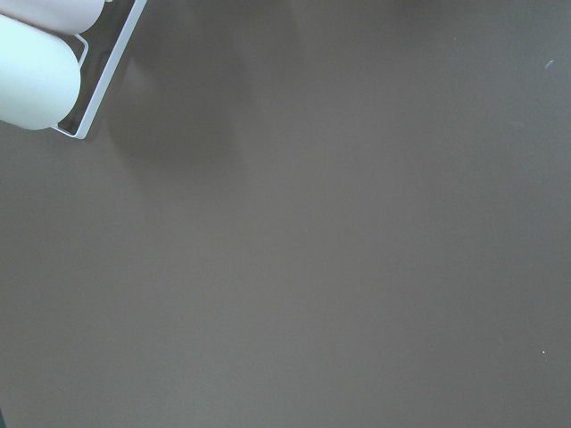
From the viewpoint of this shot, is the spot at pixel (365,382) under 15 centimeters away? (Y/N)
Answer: N
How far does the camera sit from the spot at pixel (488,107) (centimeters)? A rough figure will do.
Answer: 36 centimeters
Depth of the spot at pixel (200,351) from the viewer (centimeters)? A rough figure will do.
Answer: 39 centimeters
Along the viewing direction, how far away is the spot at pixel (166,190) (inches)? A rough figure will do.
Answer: 15 inches
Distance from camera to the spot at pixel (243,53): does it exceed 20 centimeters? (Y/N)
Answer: Y
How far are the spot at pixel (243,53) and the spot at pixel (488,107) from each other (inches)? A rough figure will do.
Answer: 9 inches
